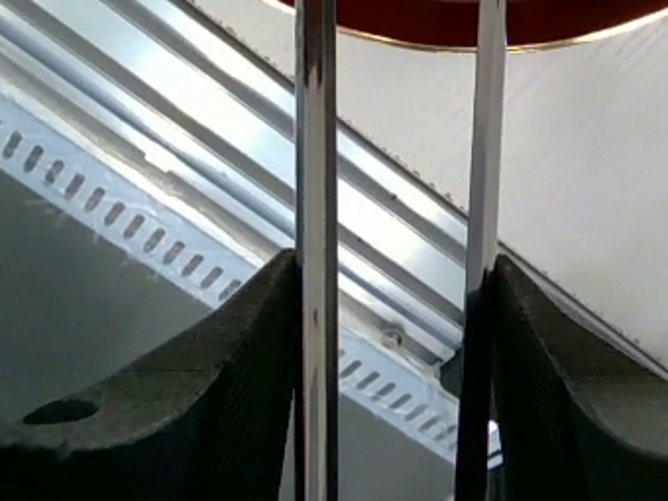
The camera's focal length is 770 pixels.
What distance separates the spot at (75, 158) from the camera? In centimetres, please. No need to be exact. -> 36 cm
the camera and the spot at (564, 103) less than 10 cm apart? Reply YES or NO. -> NO
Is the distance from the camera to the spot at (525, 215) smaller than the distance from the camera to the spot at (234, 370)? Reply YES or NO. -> NO
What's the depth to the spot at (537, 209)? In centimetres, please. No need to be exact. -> 33 cm
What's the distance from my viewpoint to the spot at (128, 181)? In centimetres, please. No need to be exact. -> 37 cm
